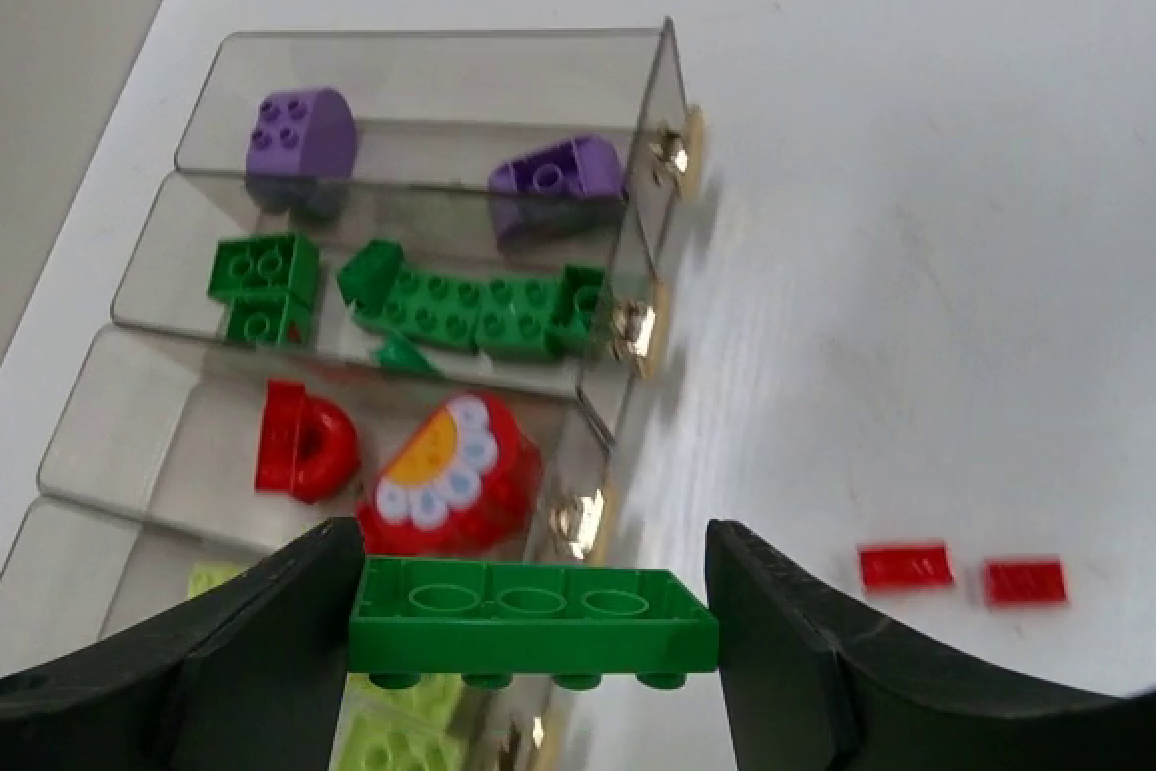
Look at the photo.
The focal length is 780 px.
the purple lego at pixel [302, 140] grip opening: 5.5cm
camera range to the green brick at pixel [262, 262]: 37.6cm
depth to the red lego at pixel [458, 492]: 27.7cm
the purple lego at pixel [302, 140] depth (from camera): 37.1cm
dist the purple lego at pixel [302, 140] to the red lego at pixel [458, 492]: 20.7cm
